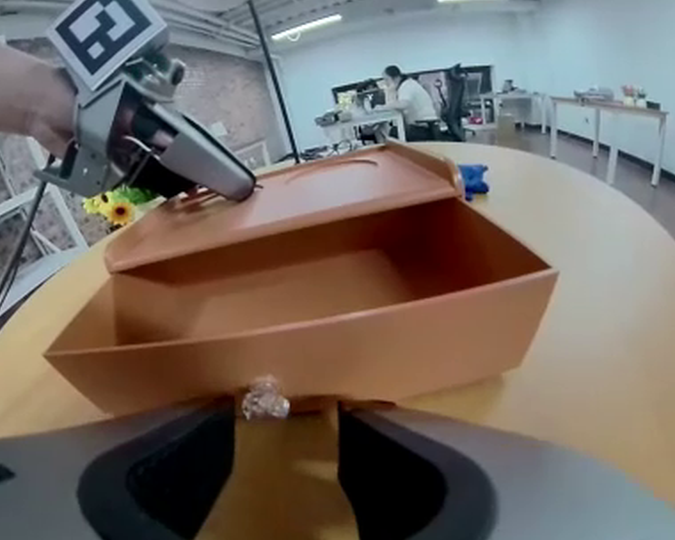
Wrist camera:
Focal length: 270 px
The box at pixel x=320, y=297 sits 8 inches from the camera.
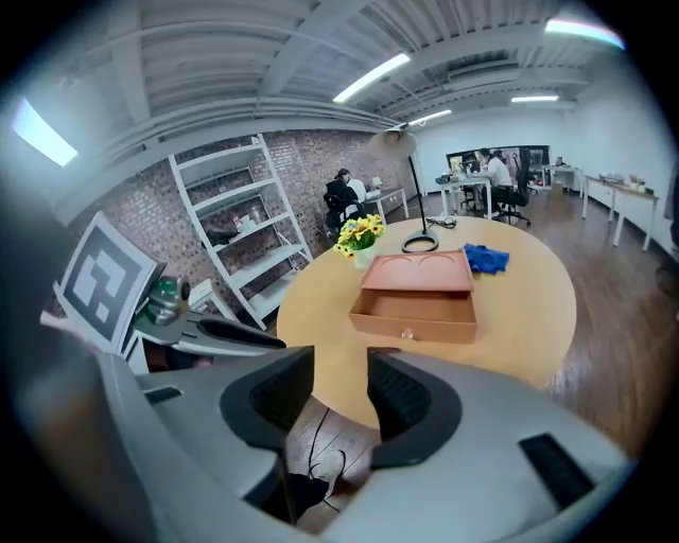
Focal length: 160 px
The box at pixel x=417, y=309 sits 13 inches from the camera.
